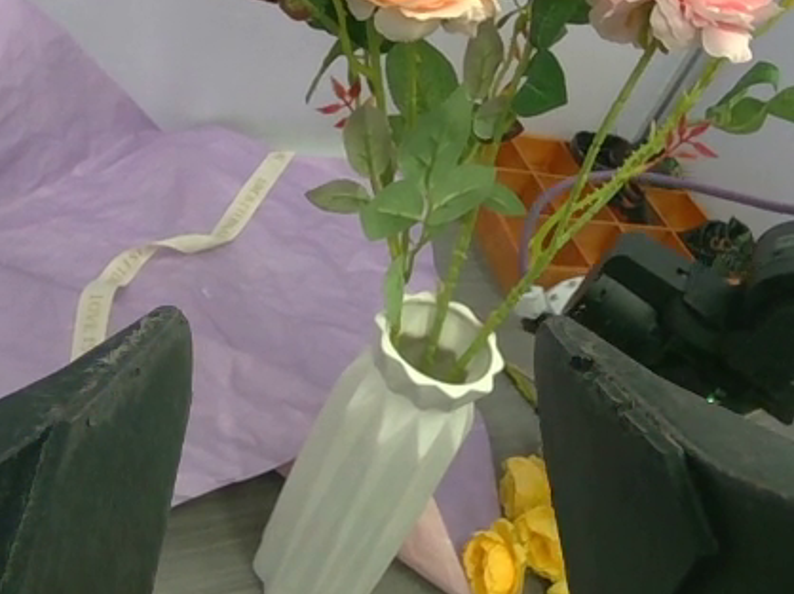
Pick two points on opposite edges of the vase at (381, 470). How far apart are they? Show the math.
True size: about 7.6 cm
Opposite edges: (311, 430), (430, 498)
Size in the image = sqrt((430 - 311)^2 + (498 - 430)^2) = 137 px
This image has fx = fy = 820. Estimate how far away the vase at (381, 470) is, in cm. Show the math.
Depth = focal length * true size / size in the image = 820 * 7.6 / 137 = 45.5 cm
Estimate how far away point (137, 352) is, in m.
0.117
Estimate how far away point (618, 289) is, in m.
0.469
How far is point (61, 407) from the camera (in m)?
0.095
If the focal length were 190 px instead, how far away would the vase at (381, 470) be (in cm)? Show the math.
Depth = focal length * true size / size in the image = 190 * 7.6 / 137 = 10.5 cm
